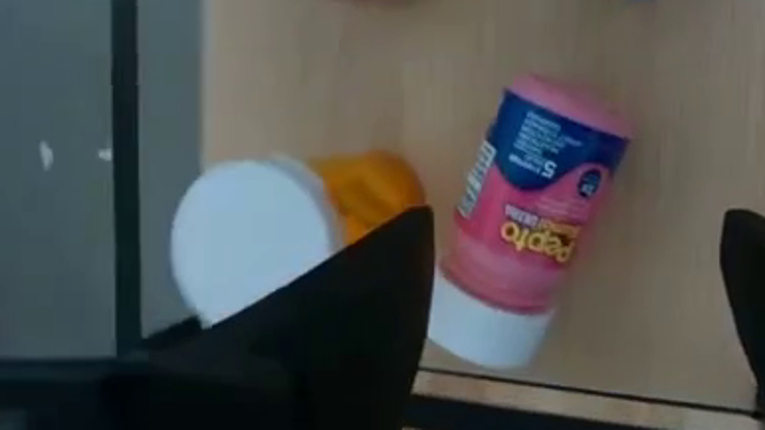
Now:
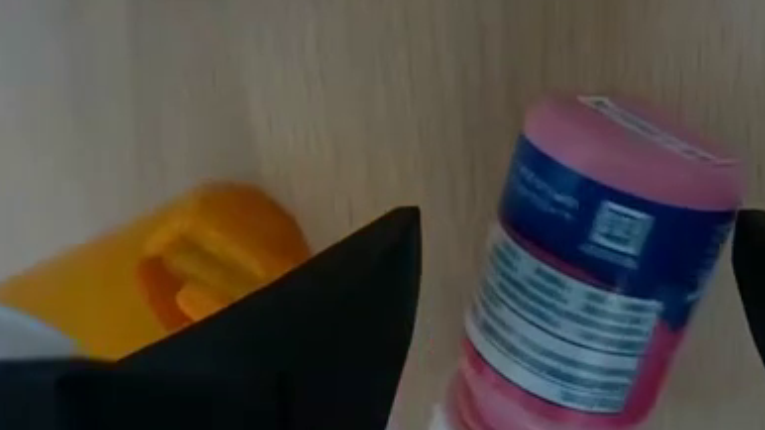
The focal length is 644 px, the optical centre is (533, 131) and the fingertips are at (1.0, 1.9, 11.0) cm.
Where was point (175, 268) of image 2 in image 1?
[344, 203]
